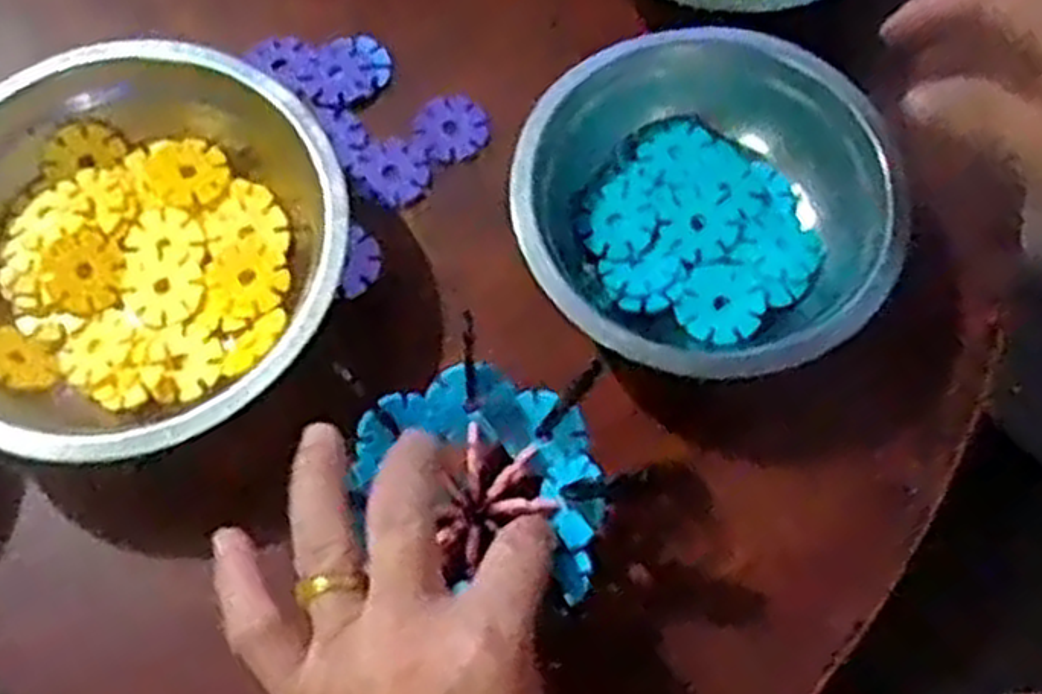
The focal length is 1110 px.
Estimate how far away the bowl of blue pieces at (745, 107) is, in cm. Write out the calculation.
Edges: (506, 201), (908, 201)
Actual size: about 15.6 cm
Apparent size = 908 - 506 = 402 px
Depth = focal length * actual size / apparent size = 1110 * 15.6 / 402 = 43.1 cm
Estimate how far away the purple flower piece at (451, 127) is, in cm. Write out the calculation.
Edges: (411, 131), (490, 131)
Actual size: about 3.4 cm
Apparent size = 490 - 411 = 79 px
Depth = focal length * actual size / apparent size = 1110 * 3.4 / 79 = 47.8 cm
